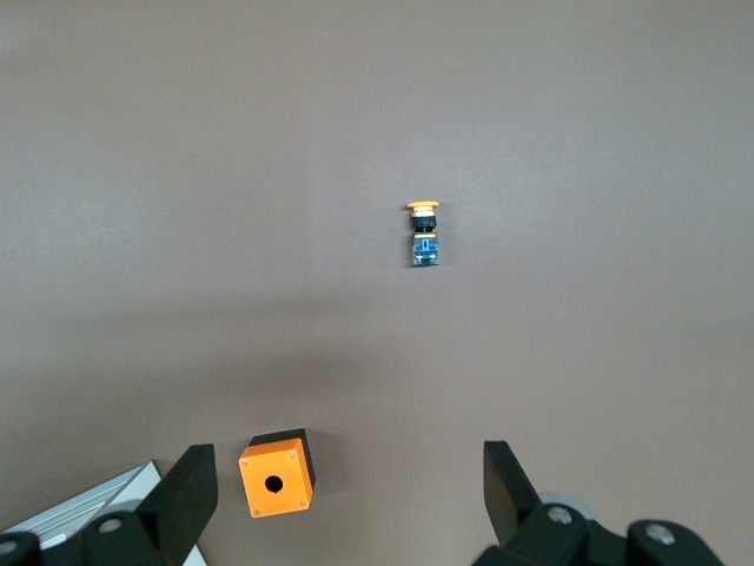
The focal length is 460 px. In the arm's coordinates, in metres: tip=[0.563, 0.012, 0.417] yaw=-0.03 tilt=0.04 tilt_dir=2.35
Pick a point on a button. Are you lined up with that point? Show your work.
Button: at (422, 231)
Going straight down, the gripper lands at: (379, 303)
Gap right in the picture ≈ 0.053 m
Gap up in the picture ≈ 0.090 m
Picture right, in the arm's axes = (cos(yaw), sin(yaw)) = (cos(-0.03), sin(-0.03)) = (1.000, -0.030)
Picture up, in the arm's axes = (-sin(yaw), cos(yaw)) = (0.030, 1.000)
Move = gap right × picture right + gap up × picture up = 0.053 × (1.000, -0.030) + 0.090 × (0.030, 1.000) = (0.056, 0.088) m
Target = tip + move = (0.563, 0.012) + (0.056, 0.088) = (0.619, 0.100) m
Distance to move = √(0.056² + 0.088²) = 0.104 m
Lined up (within 0.02 m)? 0.104 ≥ 0.02, so no
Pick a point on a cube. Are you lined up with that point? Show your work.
Cube: at (276, 475)
Going straight down, the gripper lands at: (379, 303)
Gap right in the picture ≈ -0.124 m
Gap up in the picture ≈ -0.200 m
Picture right, in the arm's axes = (cos(yaw), sin(yaw)) = (cos(-0.03), sin(-0.03)) = (1.000, -0.030)
Picture up, in the arm's axes = (-sin(yaw), cos(yaw)) = (0.030, 1.000)
Move = gap right × picture right + gap up × picture up = -0.124 × (1.000, -0.030) + (-0.200) × (0.030, 1.000) = (-0.130, -0.196) m
Target = tip + move = (0.563, 0.012) + (-0.130, -0.196) = (0.433, -0.184) m
Distance to move = √((-0.130)² + (-0.196)²) = 0.235 m
Lined up (within 0.02 m)? 0.235 ≥ 0.02, so no
